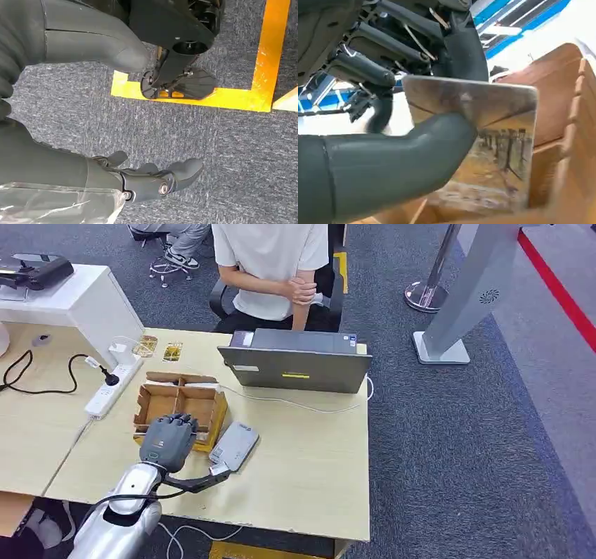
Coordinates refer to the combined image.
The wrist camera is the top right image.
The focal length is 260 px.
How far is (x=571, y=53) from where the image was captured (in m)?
0.192

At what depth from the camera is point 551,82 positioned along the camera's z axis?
0.665ft

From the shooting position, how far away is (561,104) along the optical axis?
0.659 ft

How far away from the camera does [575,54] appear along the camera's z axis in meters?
0.189

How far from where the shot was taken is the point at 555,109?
0.205m

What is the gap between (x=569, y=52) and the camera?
0.632 feet
